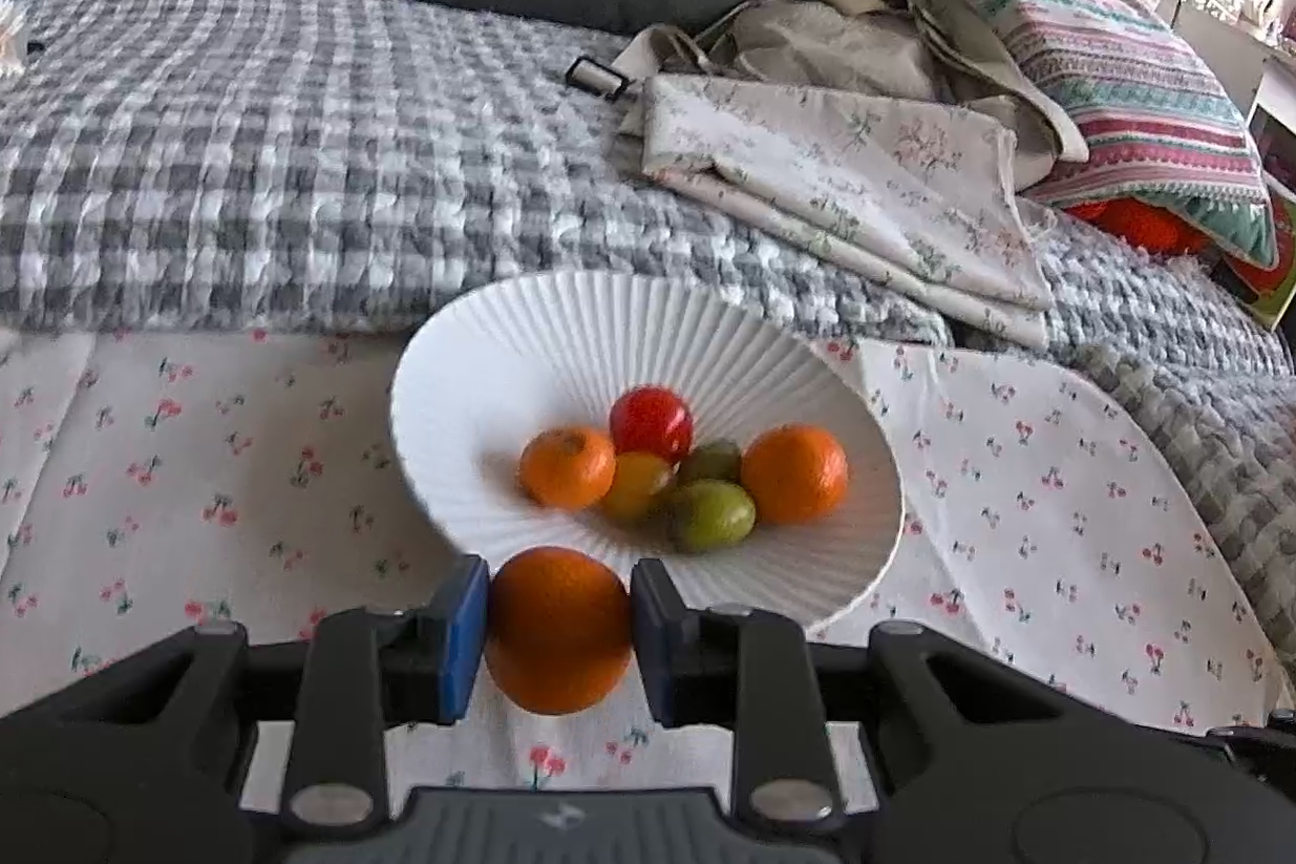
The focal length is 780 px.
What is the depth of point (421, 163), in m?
0.402
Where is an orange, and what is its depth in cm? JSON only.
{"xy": [794, 473], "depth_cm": 28.8}
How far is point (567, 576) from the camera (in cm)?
13.9
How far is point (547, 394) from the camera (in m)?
0.347
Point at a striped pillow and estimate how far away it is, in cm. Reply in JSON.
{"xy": [1168, 138], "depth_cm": 51.9}
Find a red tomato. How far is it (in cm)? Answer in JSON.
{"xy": [650, 417], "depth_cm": 32.0}
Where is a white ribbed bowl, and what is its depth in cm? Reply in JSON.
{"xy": [515, 360], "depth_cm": 34.8}
